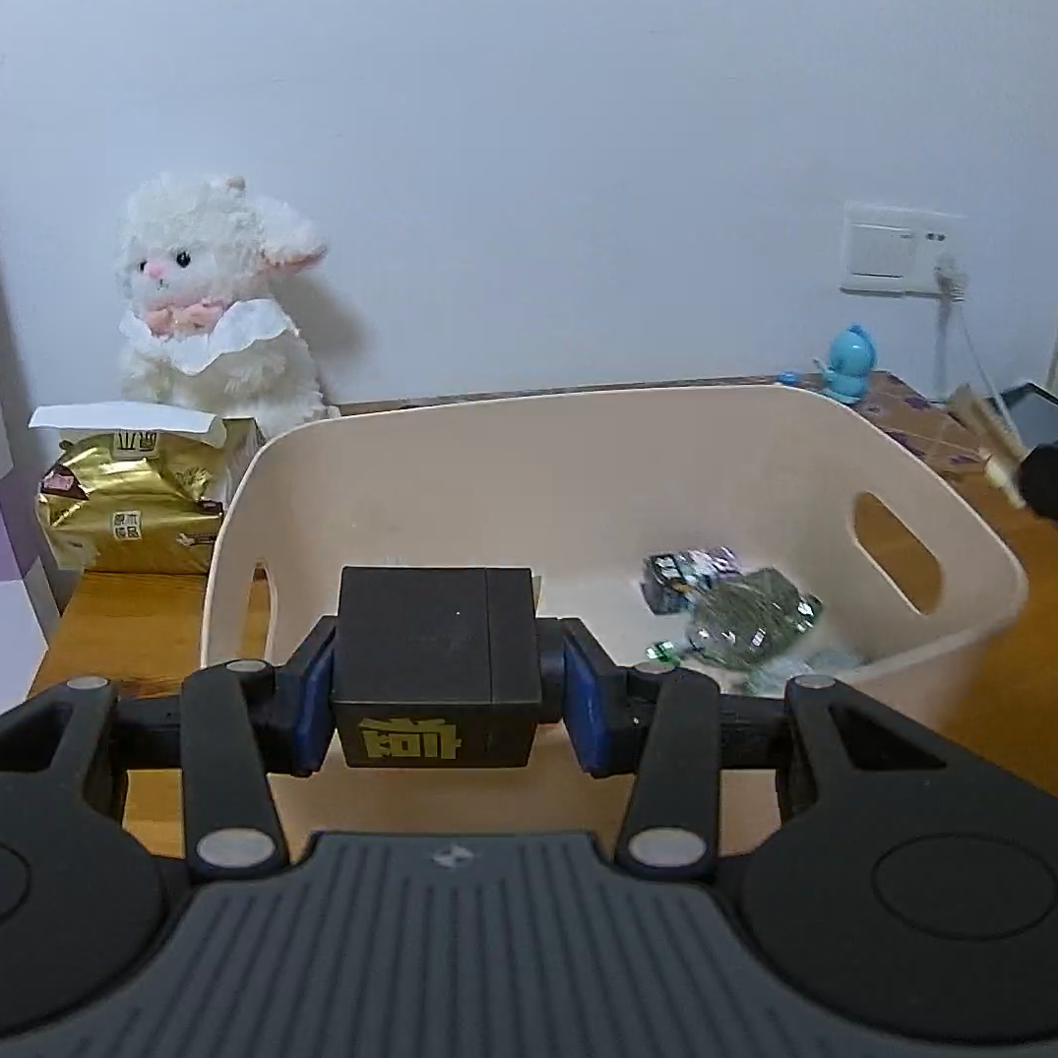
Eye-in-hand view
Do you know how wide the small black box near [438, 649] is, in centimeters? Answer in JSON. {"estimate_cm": 3.6}
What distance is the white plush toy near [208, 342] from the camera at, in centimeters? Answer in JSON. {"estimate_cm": 46.6}
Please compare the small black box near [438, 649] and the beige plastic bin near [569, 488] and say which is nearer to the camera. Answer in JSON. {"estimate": "small black box"}
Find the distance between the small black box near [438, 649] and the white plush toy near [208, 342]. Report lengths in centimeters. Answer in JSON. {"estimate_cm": 39.1}
